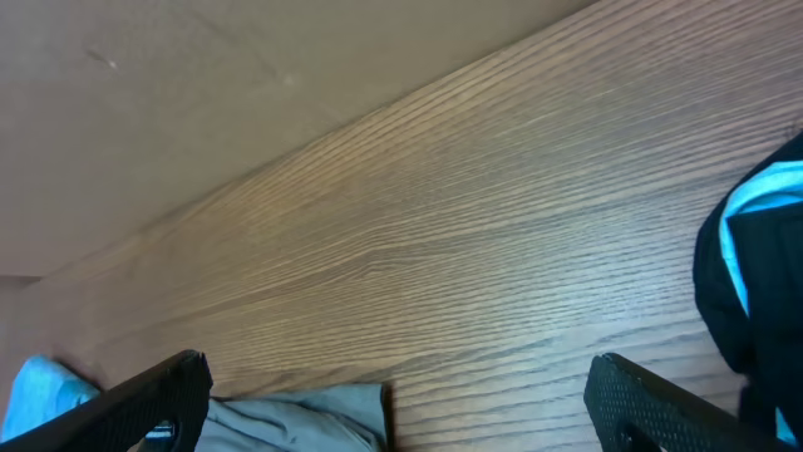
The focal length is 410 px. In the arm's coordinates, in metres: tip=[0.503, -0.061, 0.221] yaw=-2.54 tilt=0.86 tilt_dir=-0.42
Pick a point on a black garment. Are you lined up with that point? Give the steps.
Black garment: at (759, 340)
Where the gripper would land if lowered vertically: (567, 352)
Error right in the picture ≈ 0.103 m
Error up in the picture ≈ 0.008 m
Picture right, in the arm's axes = (cos(yaw), sin(yaw)) = (cos(-2.54), sin(-2.54)) = (-0.824, -0.566)
Picture up, in the arm's axes = (-sin(yaw), cos(yaw)) = (0.566, -0.824)
Move = error right * picture right + error up * picture up = 0.103 * (-0.824, -0.566) + 0.008 * (0.566, -0.824) = (-0.080, -0.065) m
Goal = tip + move = (0.503, -0.061) + (-0.080, -0.065) = (0.423, -0.126) m
Distance to move = sqrt((-0.080)^2 + (-0.065)^2) = 0.103 m
Lined up (within 0.02 m)? 0.103 >= 0.02, so no
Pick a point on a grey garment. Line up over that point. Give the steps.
Grey garment: at (328, 419)
Where the gripper would land if lowered vertically: (567, 352)
Error right in the picture ≈ -0.208 m
Error up in the picture ≈ -0.063 m
Picture right, in the arm's axes = (cos(yaw), sin(yaw)) = (cos(-2.54), sin(-2.54)) = (-0.824, -0.566)
Picture up, in the arm's axes = (-sin(yaw), cos(yaw)) = (0.566, -0.824)
Move = error right * picture right + error up * picture up = -0.208 * (-0.824, -0.566) + (-0.063) * (0.566, -0.824) = (0.136, 0.170) m
Goal = tip + move = (0.503, -0.061) + (0.136, 0.170) = (0.639, 0.109) m
Distance to move = sqrt(0.136^2 + 0.170^2) = 0.218 m
Lined up before the move (within 0.02 m)? 0.218 >= 0.02, so no
